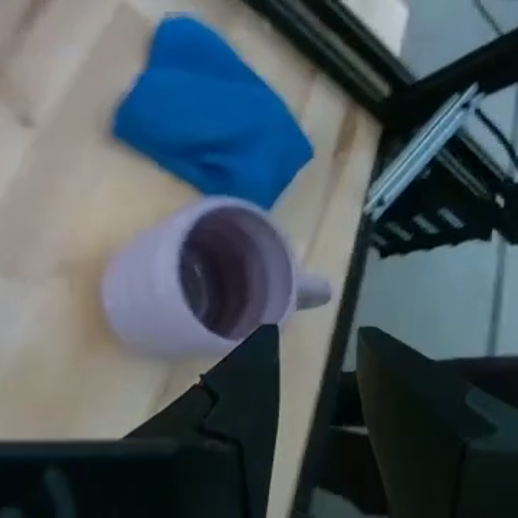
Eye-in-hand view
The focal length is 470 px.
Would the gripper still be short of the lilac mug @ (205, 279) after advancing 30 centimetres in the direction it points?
nope
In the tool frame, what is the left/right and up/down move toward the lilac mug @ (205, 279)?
left by 6.3 centimetres / down by 6.9 centimetres
